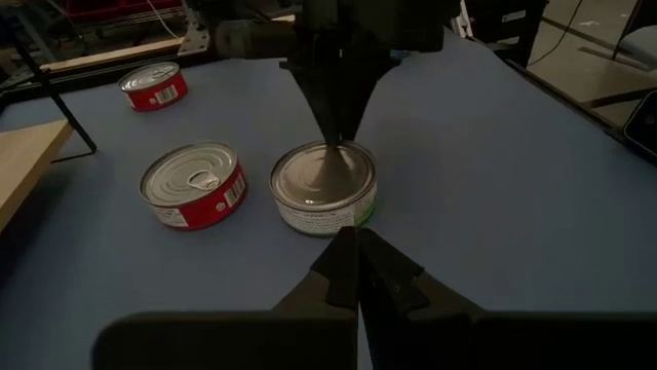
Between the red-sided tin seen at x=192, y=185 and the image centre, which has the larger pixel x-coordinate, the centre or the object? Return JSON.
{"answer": "the centre"}
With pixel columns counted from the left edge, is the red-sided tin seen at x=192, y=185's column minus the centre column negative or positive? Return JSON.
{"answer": "negative"}
